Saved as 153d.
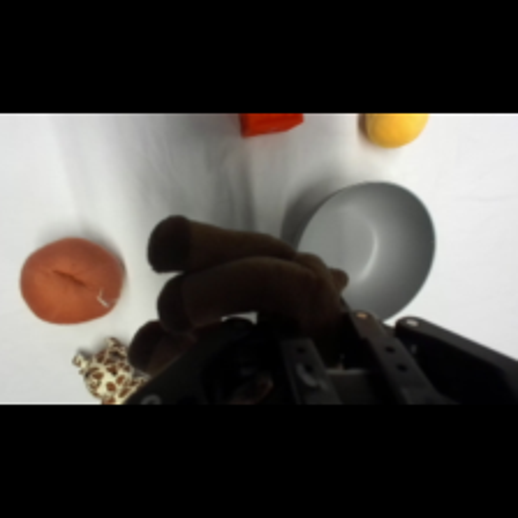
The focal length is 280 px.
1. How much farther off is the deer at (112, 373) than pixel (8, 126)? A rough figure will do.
by 67 millimetres
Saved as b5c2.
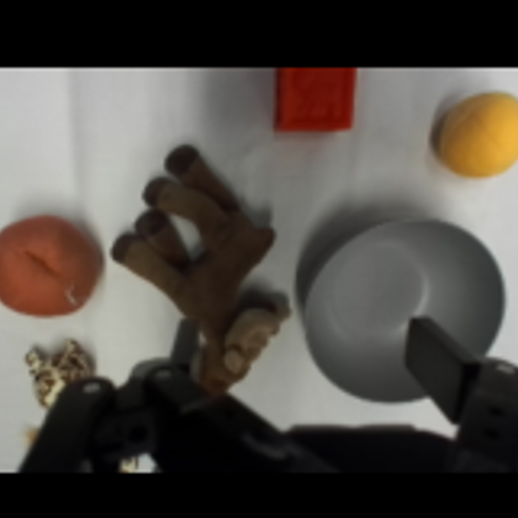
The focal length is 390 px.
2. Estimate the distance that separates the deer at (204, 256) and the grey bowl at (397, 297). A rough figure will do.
Around 205 millimetres.
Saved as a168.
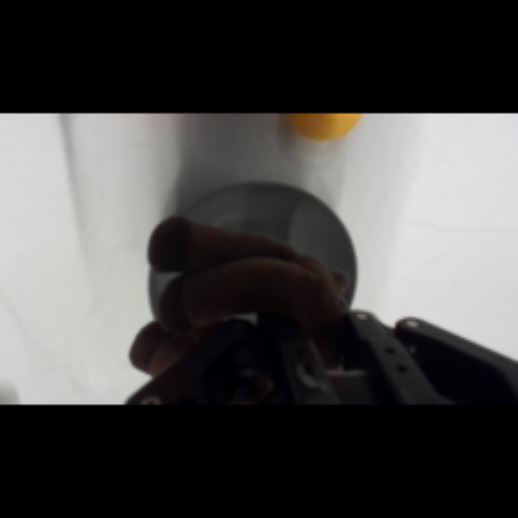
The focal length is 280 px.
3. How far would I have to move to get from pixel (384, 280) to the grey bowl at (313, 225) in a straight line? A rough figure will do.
That's roughly 145 millimetres.
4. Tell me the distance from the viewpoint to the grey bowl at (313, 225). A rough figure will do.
Depth: 236 millimetres.
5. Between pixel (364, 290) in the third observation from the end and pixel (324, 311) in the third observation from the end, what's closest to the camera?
It's pixel (324, 311) in the third observation from the end.
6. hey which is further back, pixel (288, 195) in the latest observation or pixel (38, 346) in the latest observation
Probably pixel (38, 346) in the latest observation.
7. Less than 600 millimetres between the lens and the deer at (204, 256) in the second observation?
Yes
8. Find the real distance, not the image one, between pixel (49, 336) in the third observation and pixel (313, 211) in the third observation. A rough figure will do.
My estimate is 283 millimetres.
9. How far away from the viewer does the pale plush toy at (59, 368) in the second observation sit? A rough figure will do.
About 387 millimetres from the camera.
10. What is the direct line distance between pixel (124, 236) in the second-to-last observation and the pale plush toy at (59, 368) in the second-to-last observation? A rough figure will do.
Looks like 157 millimetres.
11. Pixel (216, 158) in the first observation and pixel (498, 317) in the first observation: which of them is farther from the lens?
The farther one is pixel (498, 317) in the first observation.
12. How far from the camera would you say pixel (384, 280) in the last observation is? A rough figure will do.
Estimated at 326 millimetres.
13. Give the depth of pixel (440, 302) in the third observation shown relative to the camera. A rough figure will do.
The depth is 351 millimetres.
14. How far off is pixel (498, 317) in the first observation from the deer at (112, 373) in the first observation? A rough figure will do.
The distance is about 606 millimetres.
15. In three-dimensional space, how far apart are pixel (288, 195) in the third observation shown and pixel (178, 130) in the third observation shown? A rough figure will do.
Roughly 109 millimetres in a straight line.
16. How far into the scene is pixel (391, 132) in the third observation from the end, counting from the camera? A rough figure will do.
Around 307 millimetres.
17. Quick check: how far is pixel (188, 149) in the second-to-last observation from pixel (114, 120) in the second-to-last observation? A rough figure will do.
Looks like 73 millimetres.
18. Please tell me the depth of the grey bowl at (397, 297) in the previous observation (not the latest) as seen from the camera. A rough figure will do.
Maybe 408 millimetres.
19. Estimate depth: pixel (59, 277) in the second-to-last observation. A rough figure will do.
Pixel (59, 277) in the second-to-last observation sits about 330 millimetres away.
